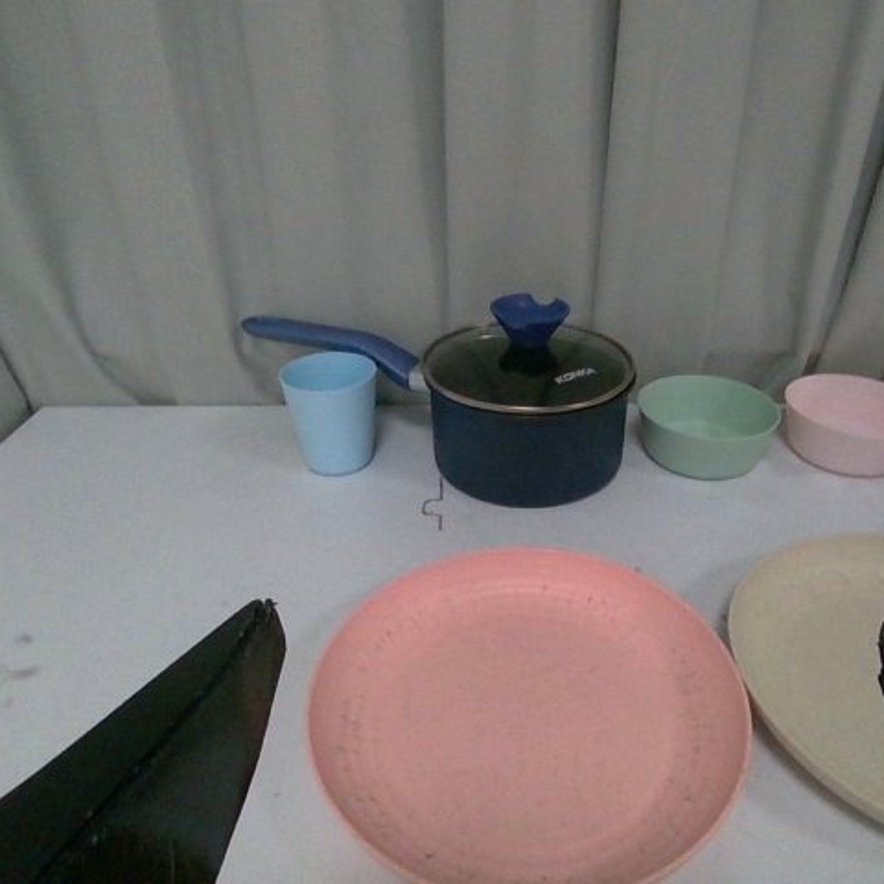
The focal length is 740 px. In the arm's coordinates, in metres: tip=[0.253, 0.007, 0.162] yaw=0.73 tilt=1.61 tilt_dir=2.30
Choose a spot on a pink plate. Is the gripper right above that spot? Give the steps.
Pink plate: pixel (525, 730)
Going straight down, the gripper lands: below the picture
Error right in the picture ≈ 0.013 m
Error up in the picture ≈ 0.200 m
Picture right, in the arm's axes = (cos(yaw), sin(yaw)) = (cos(0.73), sin(0.73)) = (0.745, 0.667)
Picture up, in the arm's axes = (-sin(yaw), cos(yaw)) = (-0.667, 0.745)
Move = error right × picture right + error up × picture up = 0.013 × (0.745, 0.667) + 0.200 × (-0.667, 0.745) = (-0.124, 0.158) m
New position = tip + move = (0.253, 0.007) + (-0.124, 0.158) = (0.129, 0.165) m
Length of the move = √((-0.124)² + 0.158²) = 0.201 m
Lined up (within 0.02 m)? 0.201 ≥ 0.02, so no
